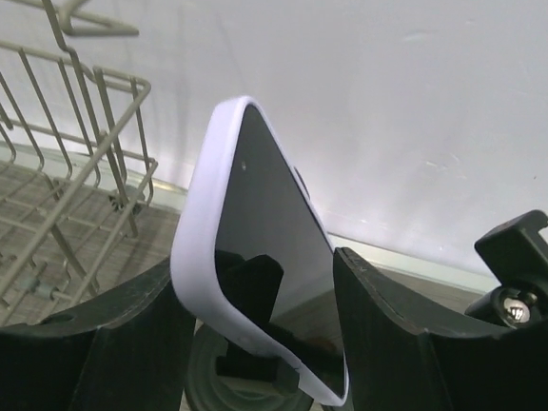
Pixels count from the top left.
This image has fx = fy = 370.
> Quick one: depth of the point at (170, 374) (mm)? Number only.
105
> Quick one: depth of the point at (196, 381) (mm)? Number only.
284
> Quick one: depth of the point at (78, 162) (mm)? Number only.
366
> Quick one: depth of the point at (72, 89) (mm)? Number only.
308
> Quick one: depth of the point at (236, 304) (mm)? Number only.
89
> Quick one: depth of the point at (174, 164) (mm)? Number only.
413
